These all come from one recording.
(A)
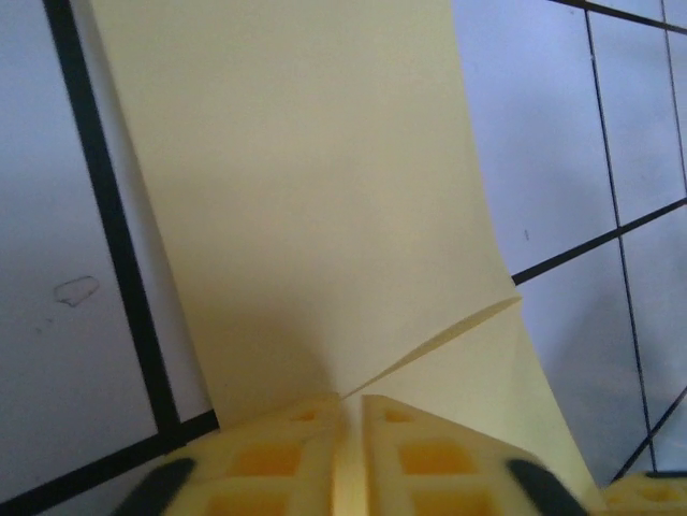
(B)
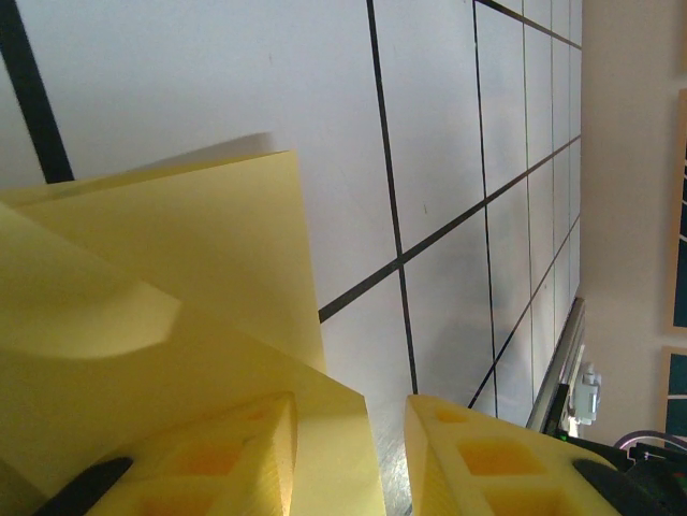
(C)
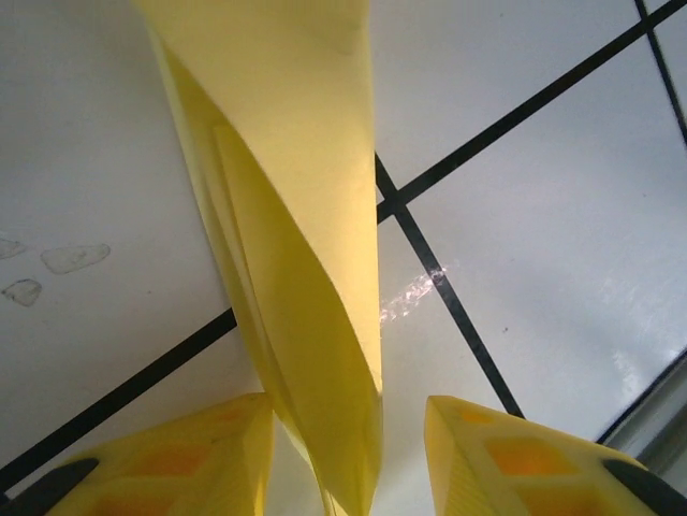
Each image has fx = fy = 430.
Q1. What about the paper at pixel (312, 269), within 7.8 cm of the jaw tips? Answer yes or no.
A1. yes

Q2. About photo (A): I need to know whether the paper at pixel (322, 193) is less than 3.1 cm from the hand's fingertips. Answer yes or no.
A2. no

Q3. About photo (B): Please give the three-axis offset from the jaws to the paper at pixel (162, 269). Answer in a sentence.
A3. Expressed in the hand's own frame, the displacement to the paper at pixel (162, 269) is 3.3 cm to the left, 3.8 cm up and 0.3 cm back.

